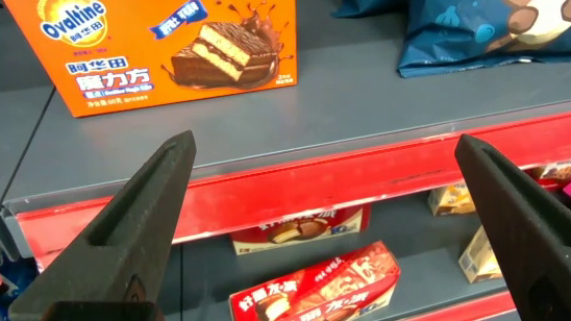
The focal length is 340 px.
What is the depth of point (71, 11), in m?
0.22
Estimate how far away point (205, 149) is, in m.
0.24
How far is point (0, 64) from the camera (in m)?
0.32
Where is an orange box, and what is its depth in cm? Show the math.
Pixel: (149, 40)
Edge pixels: (28, 42), (296, 42)
Size in the image = 296 - 28 = 268 px
Real size ~ 18.2 cm
Distance from the camera = focal length * real size / size in the image = 340 * 18.2 / 268 = 23.1 cm
